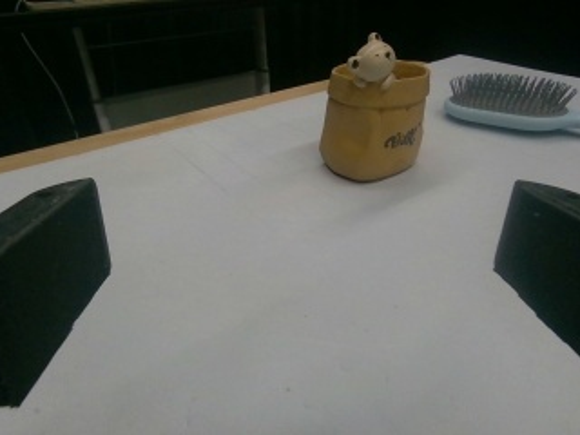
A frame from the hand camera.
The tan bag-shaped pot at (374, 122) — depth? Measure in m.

0.286 m

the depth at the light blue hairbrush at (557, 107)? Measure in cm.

37.3 cm

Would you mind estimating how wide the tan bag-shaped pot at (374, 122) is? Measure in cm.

7.4 cm

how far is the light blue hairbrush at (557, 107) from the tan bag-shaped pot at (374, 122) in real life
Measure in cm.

21.7 cm

